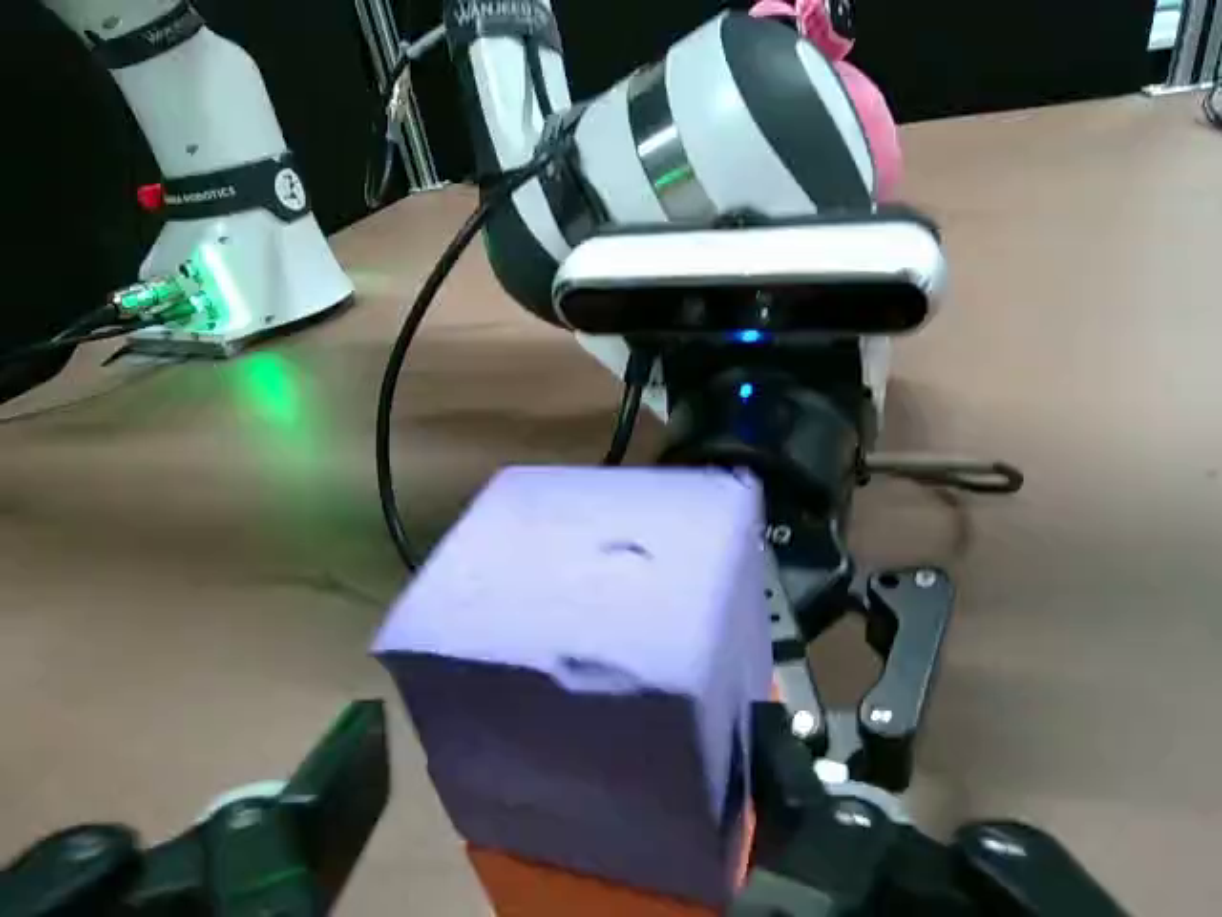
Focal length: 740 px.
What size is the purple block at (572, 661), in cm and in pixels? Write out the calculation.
Physical span: about 7.2 cm
Edge pixels: (536, 860), (607, 471)
Span in the image = sqrt((607 - 536)^2 + (860 - 471)^2) = 395 px
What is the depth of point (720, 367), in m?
0.268
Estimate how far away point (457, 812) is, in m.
0.132
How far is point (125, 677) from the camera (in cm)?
31.6
